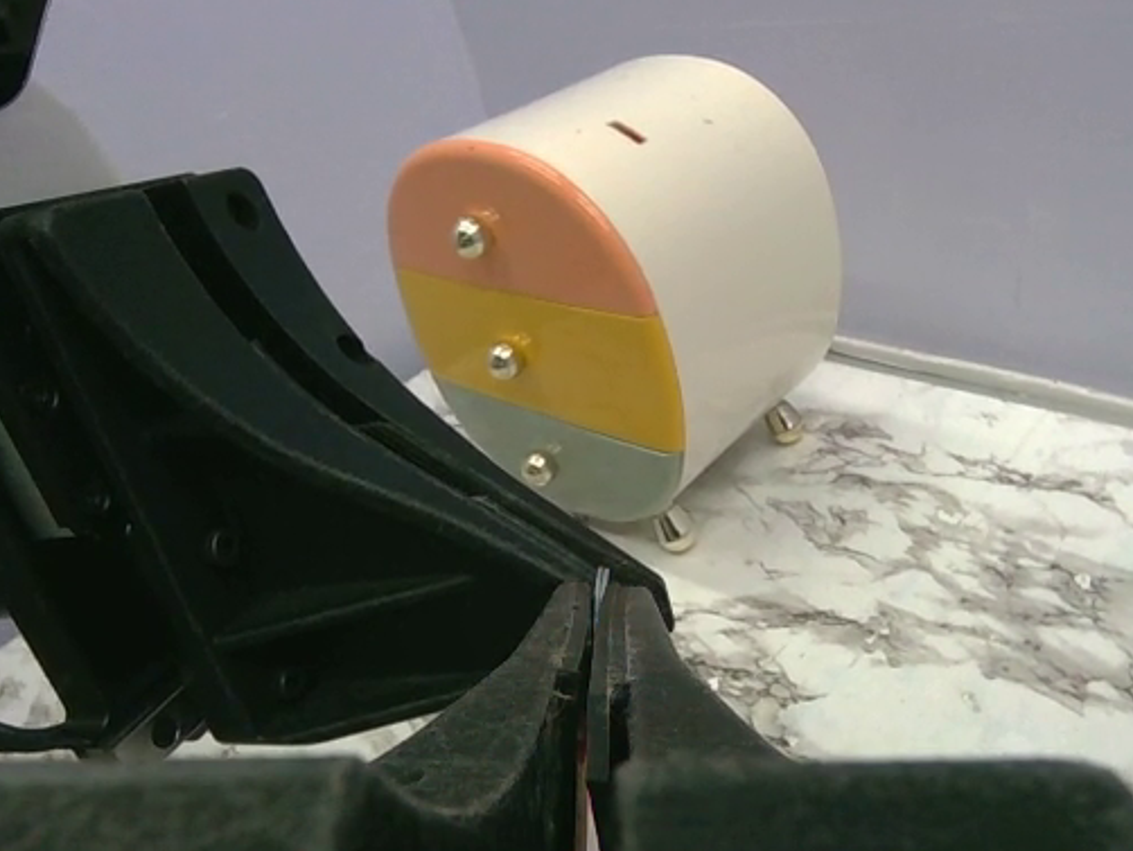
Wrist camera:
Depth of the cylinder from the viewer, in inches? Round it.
17 in

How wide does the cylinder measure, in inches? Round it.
11 in

